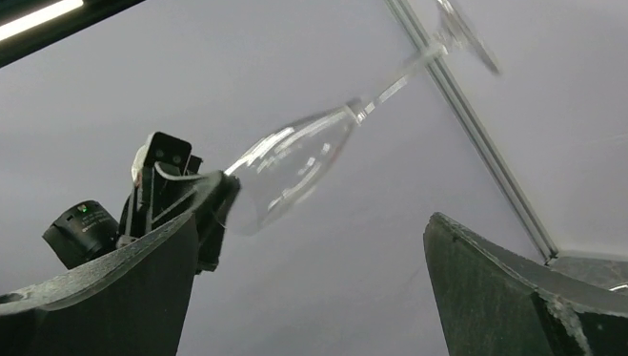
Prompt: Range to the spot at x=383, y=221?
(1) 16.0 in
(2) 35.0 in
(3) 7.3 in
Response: 2

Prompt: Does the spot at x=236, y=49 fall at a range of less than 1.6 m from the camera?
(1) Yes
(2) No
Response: 1

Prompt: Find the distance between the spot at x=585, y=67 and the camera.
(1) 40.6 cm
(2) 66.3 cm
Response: 2

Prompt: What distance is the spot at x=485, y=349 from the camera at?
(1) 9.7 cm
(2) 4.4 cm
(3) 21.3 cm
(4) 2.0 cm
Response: 1

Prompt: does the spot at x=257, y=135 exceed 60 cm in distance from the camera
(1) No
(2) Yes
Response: 2

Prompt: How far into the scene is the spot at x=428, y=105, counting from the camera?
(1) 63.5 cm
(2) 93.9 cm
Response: 2

